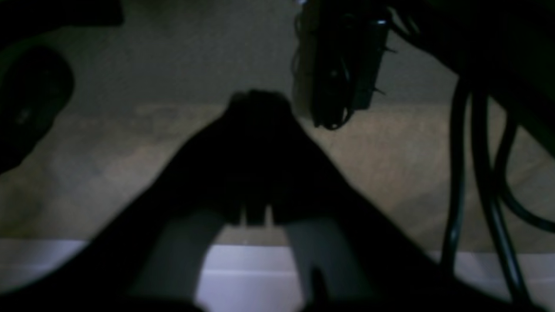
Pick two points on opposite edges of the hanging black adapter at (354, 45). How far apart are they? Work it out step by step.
Actual span ≈ 12.0 cm
Opposite edges: (316, 41), (386, 49)
Span in pixels = sqrt((386 - 316)^2 + (49 - 41)^2) = 70 px
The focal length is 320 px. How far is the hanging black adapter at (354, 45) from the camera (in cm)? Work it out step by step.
Distance = focal length * actual span / span in pixels = 320 * 12.0 / 70 = 54.9 cm
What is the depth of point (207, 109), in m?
0.760
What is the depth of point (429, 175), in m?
0.836
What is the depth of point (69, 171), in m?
0.892
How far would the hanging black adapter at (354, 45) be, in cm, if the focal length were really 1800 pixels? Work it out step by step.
Distance = focal length * actual span / span in pixels = 1800 * 12.0 / 70 = 308.6 cm
